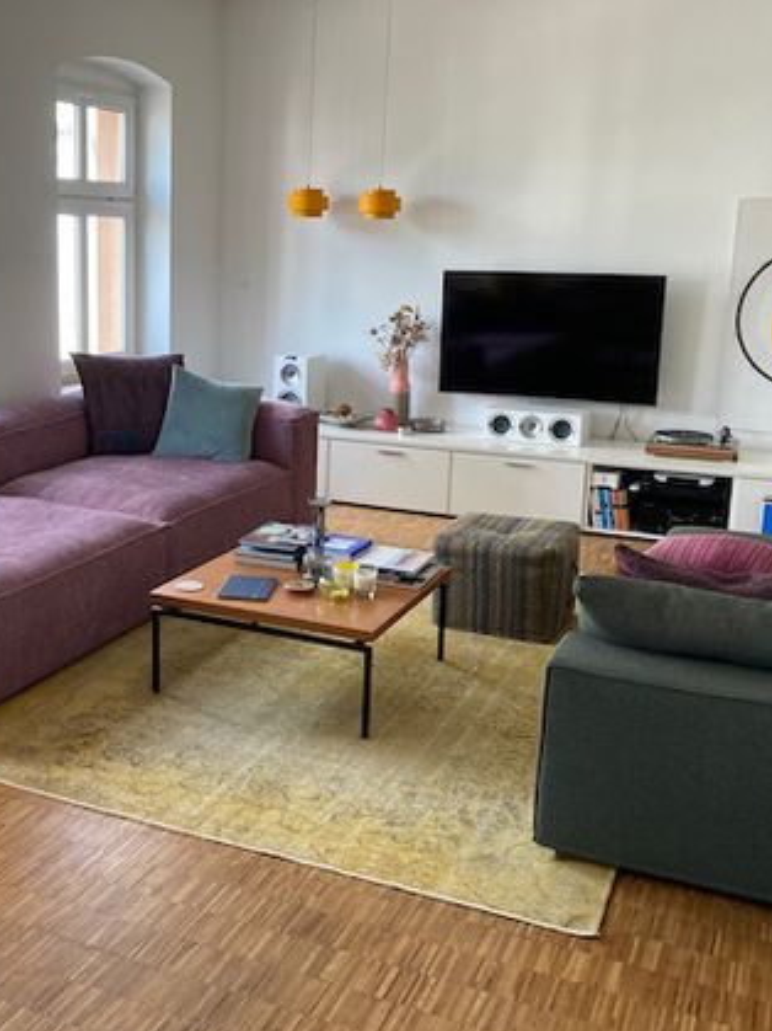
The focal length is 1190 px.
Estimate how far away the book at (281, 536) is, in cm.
457.2
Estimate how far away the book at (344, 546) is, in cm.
435.5
